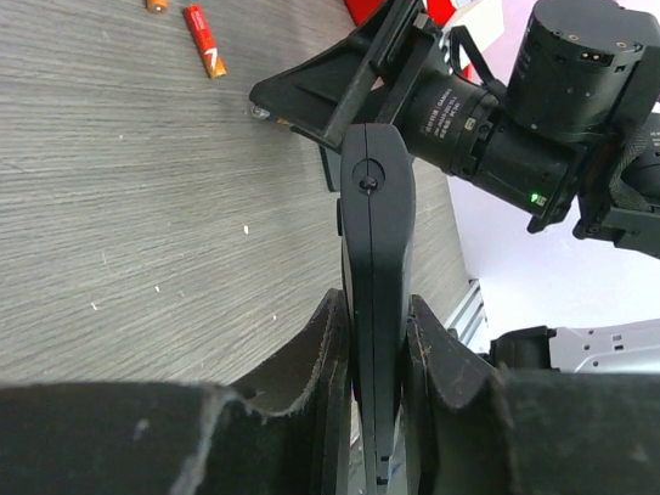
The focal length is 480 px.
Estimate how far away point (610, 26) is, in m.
0.220
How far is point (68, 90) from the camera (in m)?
0.214
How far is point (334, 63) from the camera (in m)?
0.296
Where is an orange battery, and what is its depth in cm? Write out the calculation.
Pixel: (193, 12)
Edge pixels: (191, 7), (218, 75)
Apparent size = √((218 - 191)² + (75 - 7)²) = 73 px
True size ≈ 4.2 cm
Distance from the camera = focal length × true size / apparent size = 480 × 4.2 / 73 = 27.6 cm
